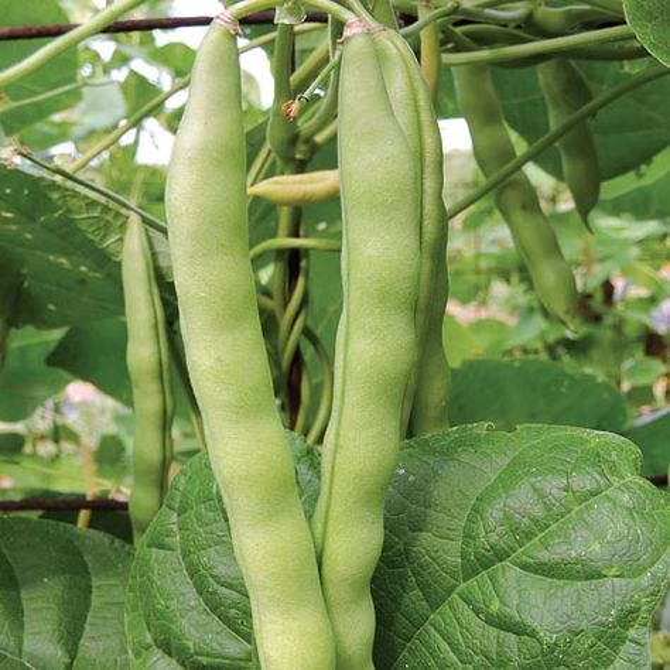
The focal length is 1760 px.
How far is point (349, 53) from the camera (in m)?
0.478
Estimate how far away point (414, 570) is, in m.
0.521
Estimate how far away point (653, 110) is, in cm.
79.8
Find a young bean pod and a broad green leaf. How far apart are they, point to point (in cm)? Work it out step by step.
Young bean pod: pixel (147, 379), depth ≈ 60.5 cm
Broad green leaf: pixel (533, 395), depth ≈ 83.1 cm
Gap in the image plane ≈ 15.9 cm
Depth gap = 83.1 − 60.5 = 22.6 cm
Total distance = √(gap in the image plane² + depth gap²) = √(15.9² + 22.6²) = 27.6 cm
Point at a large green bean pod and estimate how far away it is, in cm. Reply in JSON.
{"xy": [433, 232], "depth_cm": 50.9}
